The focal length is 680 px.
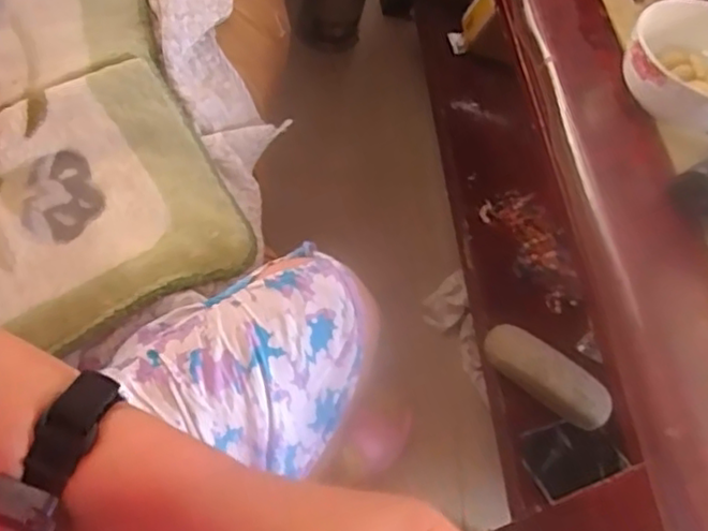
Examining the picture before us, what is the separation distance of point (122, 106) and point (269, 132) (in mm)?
154

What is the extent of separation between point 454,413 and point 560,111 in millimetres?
475

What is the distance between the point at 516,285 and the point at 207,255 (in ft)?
1.724

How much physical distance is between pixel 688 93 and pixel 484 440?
0.517 metres

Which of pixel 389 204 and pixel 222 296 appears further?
pixel 389 204

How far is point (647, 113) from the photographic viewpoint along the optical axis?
67.7 centimetres

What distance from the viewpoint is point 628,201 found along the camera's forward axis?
25.26 inches

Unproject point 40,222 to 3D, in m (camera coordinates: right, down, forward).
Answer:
(-0.273, -0.036, 0.563)

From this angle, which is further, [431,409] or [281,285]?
[431,409]

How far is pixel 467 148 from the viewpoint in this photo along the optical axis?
107.2cm

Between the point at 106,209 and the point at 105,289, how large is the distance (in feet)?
0.252

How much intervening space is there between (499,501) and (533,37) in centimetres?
55.9

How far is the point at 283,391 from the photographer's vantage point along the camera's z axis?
1.694ft

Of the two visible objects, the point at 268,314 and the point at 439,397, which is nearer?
the point at 268,314

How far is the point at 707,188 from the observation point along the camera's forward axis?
0.605 meters

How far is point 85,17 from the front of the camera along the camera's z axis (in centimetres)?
65.3

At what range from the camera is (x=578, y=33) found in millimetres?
713

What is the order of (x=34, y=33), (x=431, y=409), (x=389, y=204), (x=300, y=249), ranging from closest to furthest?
(x=300, y=249) < (x=34, y=33) < (x=431, y=409) < (x=389, y=204)

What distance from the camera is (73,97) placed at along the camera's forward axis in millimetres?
615

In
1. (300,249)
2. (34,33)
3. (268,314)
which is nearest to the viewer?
(268,314)

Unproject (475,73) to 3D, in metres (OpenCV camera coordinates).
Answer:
(0.202, -0.325, 1.170)

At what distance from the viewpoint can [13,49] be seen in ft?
2.094

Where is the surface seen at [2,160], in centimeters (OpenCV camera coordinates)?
(-32.6, -9.6, 59.0)
